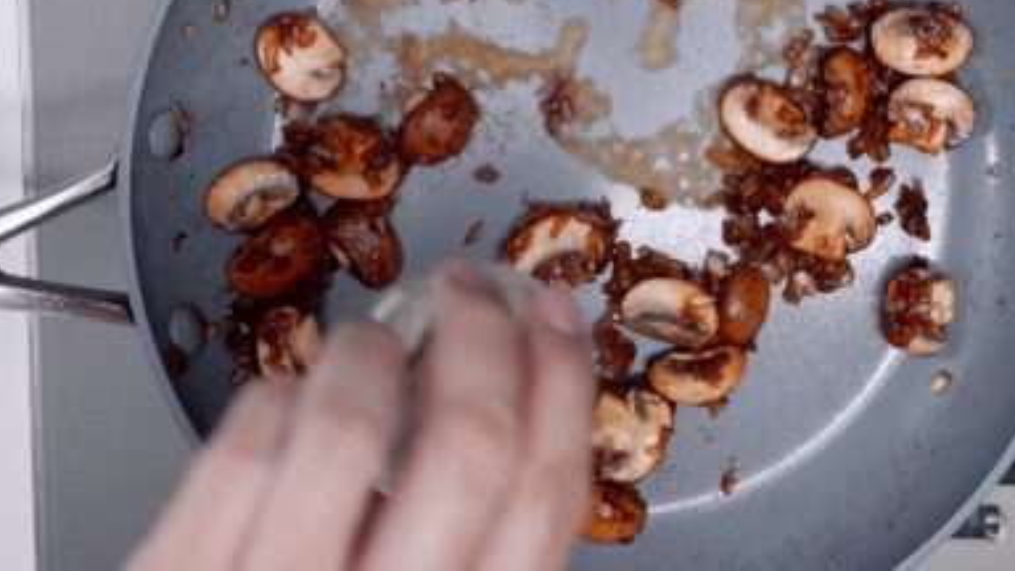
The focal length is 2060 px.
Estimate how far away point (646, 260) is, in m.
0.644
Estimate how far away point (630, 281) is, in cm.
64.2
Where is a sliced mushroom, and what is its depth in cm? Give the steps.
Pixel: (561, 244)
Opposite edges: (503, 252), (611, 239)
Apparent span = √((611 - 503)² + (252 - 239)²) = 109 px
Real span ≈ 3.4 cm
Distance = focal length × real span / apparent span = 2060 × 3.4 / 109 = 64.3 cm
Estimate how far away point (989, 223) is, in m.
0.651
